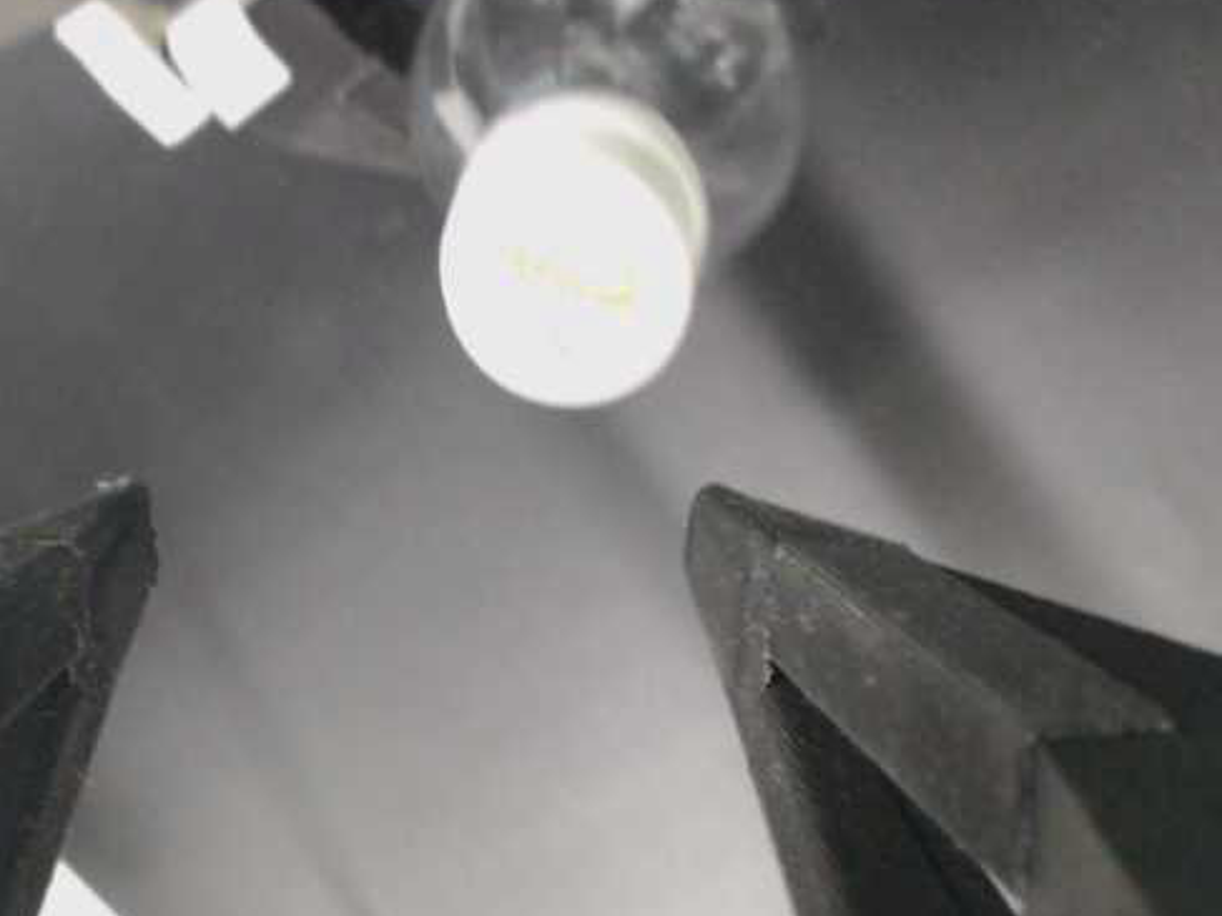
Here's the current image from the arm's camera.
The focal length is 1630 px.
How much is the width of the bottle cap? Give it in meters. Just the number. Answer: 0.032
